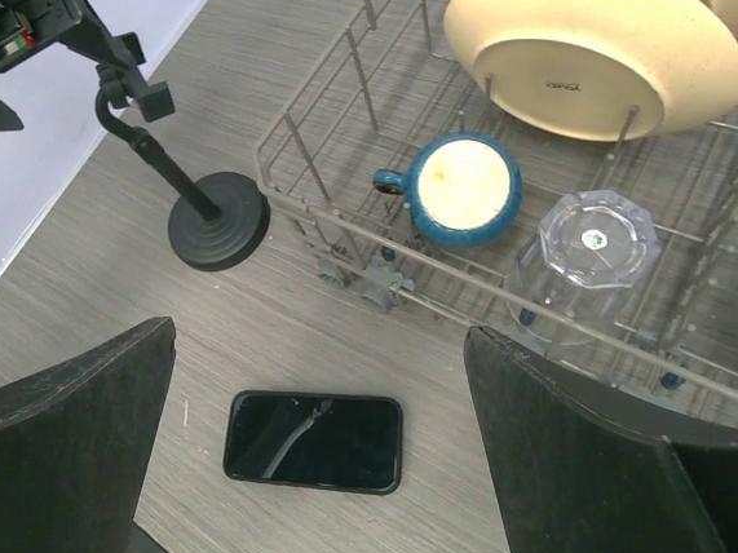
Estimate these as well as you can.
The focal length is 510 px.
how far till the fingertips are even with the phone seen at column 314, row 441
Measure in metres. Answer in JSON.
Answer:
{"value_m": 0.08}
